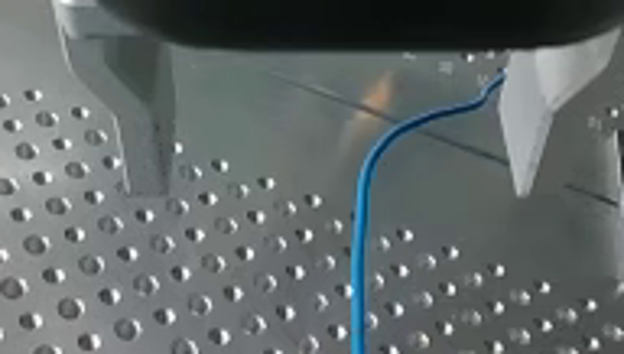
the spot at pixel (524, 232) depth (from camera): 0.43 meters
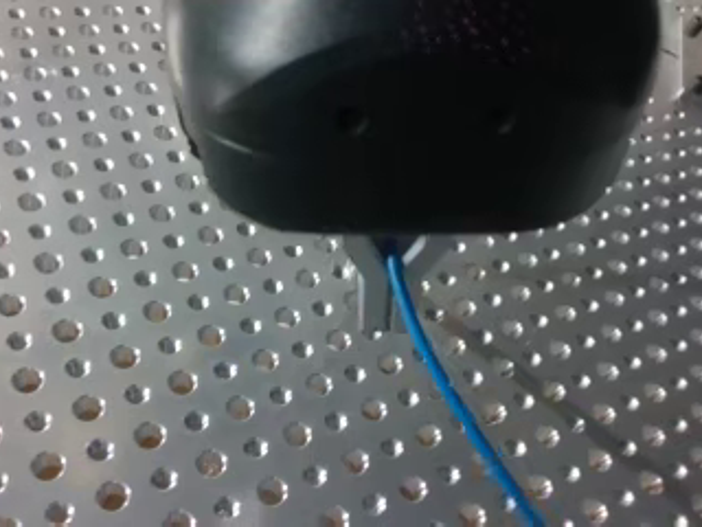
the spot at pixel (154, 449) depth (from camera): 0.20 meters
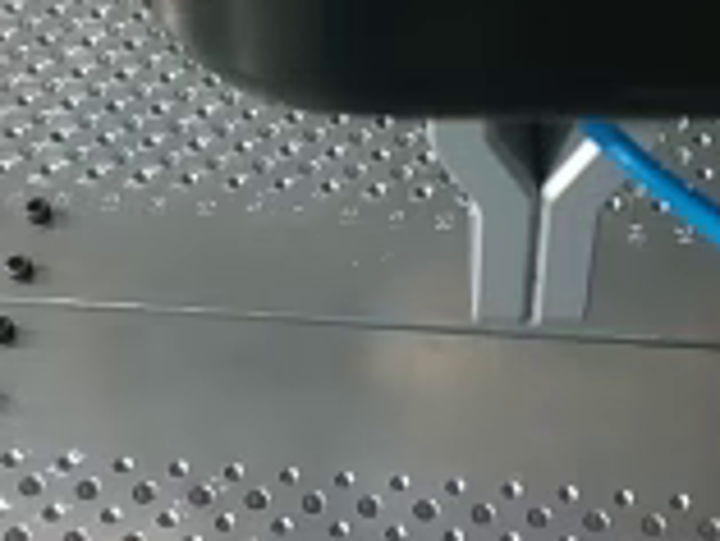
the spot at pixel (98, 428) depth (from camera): 0.52 meters
